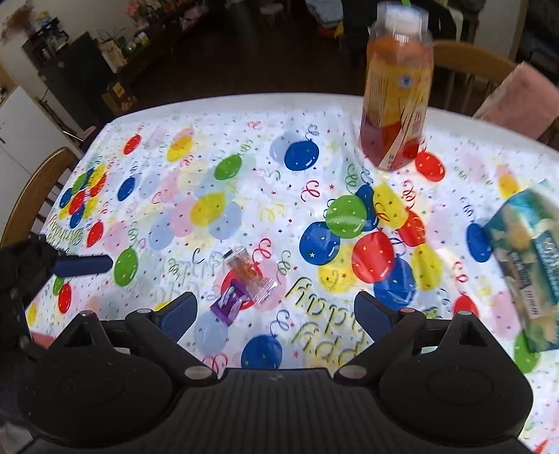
What's the camera's distance to pixel (271, 89) in centimetres? Reply in plain English.
Looks like 156cm.

I want to know how far pixel (332, 298) is from the camera. [centimetres] Reply in plain English.
Close to 24cm.

How much distance lies between pixel (307, 361) and pixel (271, 89), point to point in centimetres? Reply in plain English.
The distance is about 169cm.

Which one is more distant from the lens: pixel (286, 258) or pixel (106, 83)? Reply in plain English.
Pixel (106, 83) is further.

Compute the depth of pixel (307, 361) in camera coordinates. [centimetres] Reply in plain English.
22cm.

Pixel (106, 83) and pixel (254, 326): distance in centimetres? Reply in plain English.
It's about 245cm.

